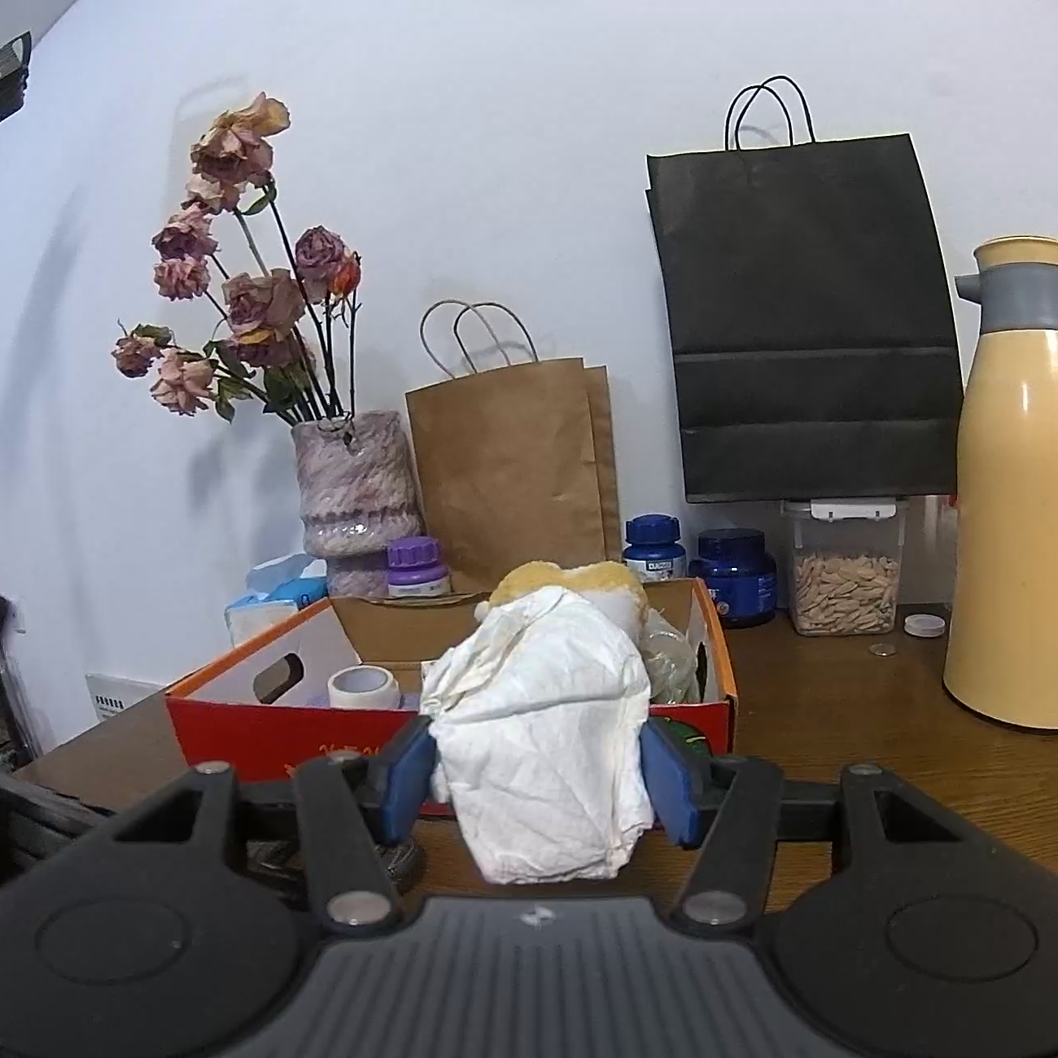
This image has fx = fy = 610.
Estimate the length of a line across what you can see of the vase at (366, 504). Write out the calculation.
Real size ≈ 12.7 cm
Opposite edges: (300, 512), (416, 499)
Size in pixels = √((416 - 300)² + (512 - 499)²) = 117 px
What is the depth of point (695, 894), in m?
0.060
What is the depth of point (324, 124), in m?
0.600
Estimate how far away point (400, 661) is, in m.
0.532
